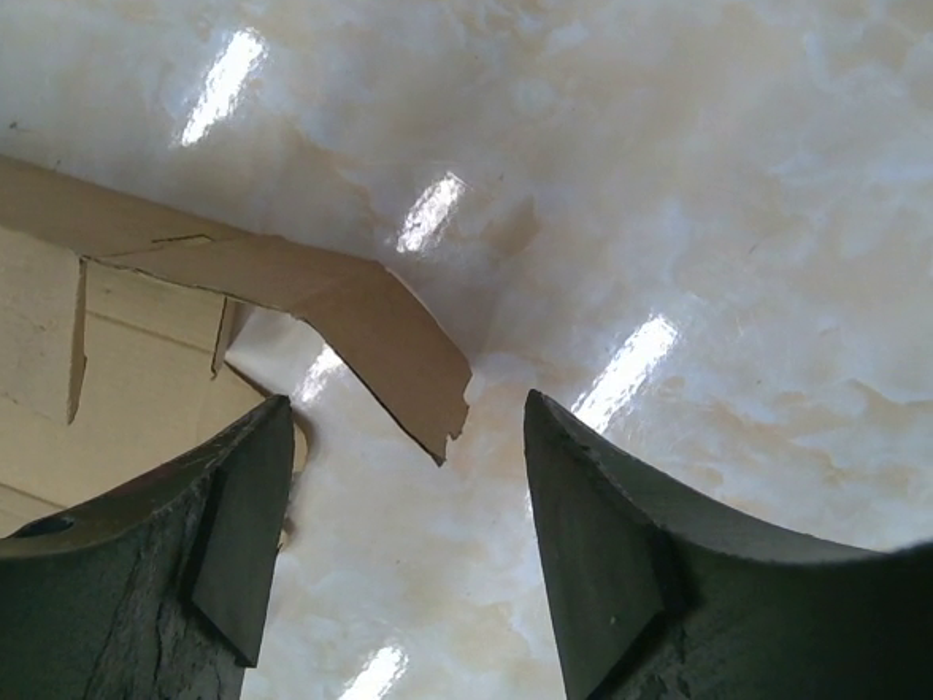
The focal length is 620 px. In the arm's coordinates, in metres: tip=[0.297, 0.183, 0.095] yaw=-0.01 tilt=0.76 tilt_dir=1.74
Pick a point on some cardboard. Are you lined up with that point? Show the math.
Cardboard: pixel (81, 302)
Going straight down, the gripper lands at: (418, 395)
Offset right in the image ≈ -0.081 m
Offset up in the image ≈ 0.024 m
Image right, in the arm's axes = (cos(yaw), sin(yaw)) = (cos(-0.01), sin(-0.01)) = (1.000, -0.010)
Image up, in the arm's axes = (-sin(yaw), cos(yaw)) = (0.010, 1.000)
Move = offset right * image right + offset up * image up = -0.081 * (1.000, -0.010) + 0.024 * (0.010, 1.000) = (-0.081, 0.025) m
Target = tip + move = (0.297, 0.183) + (-0.081, 0.025) = (0.216, 0.208) m
Length of the move = sqrt((-0.081)^2 + 0.025^2) = 0.085 m
Lined up (within 0.02 m)? 0.085 >= 0.02, so no
